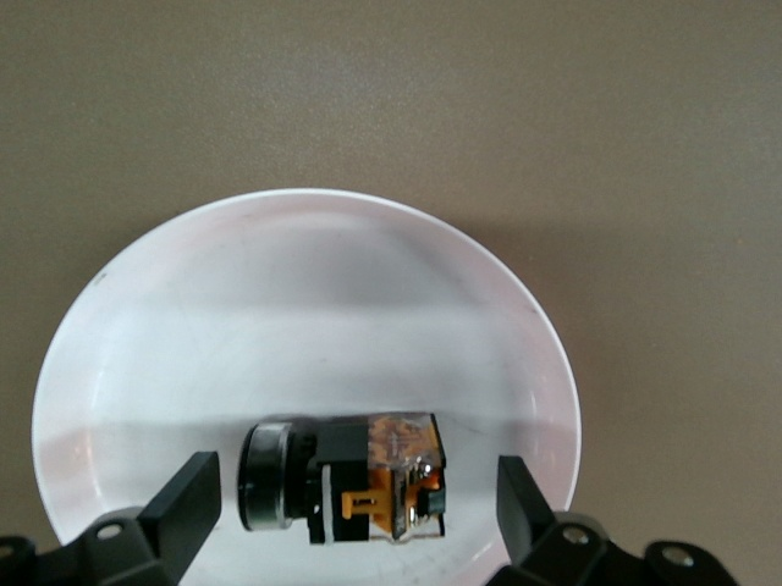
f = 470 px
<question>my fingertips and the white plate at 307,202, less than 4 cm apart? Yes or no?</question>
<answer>no</answer>
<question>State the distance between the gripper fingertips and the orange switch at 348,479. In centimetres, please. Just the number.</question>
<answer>1.9</answer>
